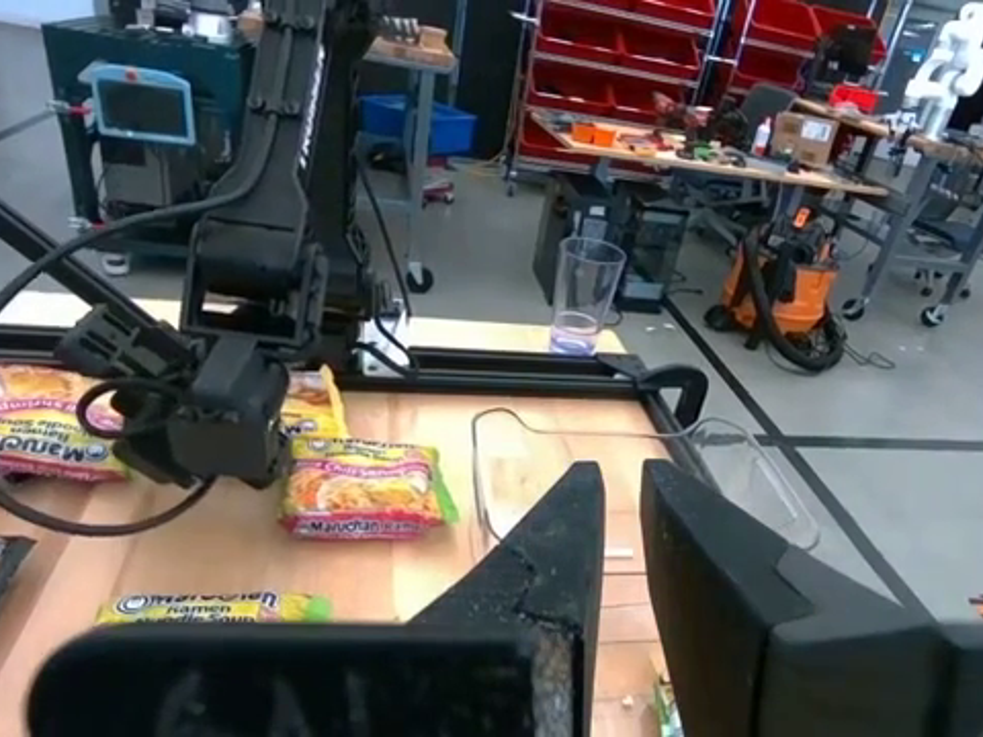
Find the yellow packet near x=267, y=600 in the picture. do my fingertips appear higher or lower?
higher
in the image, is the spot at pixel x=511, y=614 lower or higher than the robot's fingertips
lower
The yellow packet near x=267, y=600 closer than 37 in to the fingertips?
yes
